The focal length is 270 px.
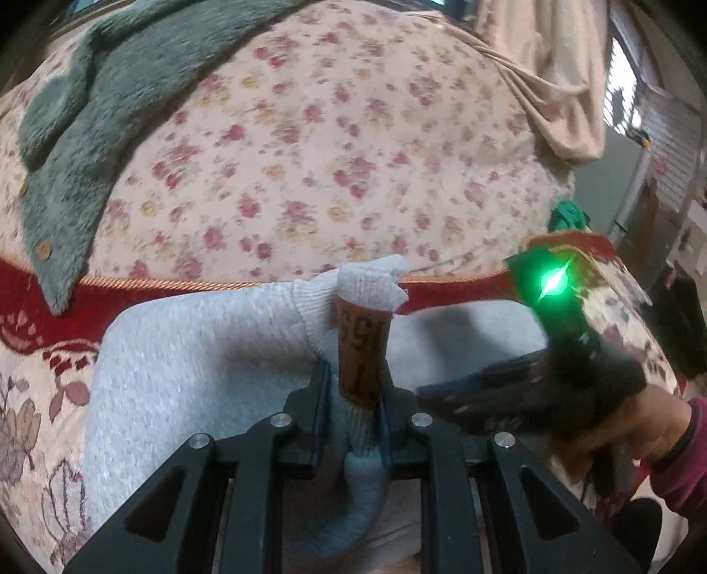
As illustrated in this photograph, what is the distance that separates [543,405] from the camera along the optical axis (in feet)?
0.339

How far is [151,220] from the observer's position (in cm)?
26.8

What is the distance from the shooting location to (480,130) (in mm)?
424

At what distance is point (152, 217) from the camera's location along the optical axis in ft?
0.879

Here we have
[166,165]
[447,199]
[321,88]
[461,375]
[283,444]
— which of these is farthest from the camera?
[447,199]

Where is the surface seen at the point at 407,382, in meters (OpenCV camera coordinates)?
(0.047, 0.072, 0.218)

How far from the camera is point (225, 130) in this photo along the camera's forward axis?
28.3 centimetres

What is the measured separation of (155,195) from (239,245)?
14.1 cm

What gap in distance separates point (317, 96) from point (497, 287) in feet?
1.485

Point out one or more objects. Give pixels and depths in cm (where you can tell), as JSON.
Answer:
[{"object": "pale grey fleece pants", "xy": [186, 362]}, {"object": "flowered bedspread", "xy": [309, 146], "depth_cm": 32.9}, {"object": "ribbed cuff", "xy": [371, 283]}, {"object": "orange tag", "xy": [360, 349], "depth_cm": 9.1}]

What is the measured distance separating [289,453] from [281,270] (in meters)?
0.296

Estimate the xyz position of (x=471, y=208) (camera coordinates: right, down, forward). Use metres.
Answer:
(0.222, -0.165, 0.452)

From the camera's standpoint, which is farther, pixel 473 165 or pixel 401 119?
pixel 473 165

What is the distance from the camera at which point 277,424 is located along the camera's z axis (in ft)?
0.256

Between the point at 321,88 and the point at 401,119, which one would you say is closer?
the point at 321,88

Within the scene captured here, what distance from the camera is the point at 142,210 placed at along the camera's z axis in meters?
0.261

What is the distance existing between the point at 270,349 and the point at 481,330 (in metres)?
0.240

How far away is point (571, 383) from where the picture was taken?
0.100 metres
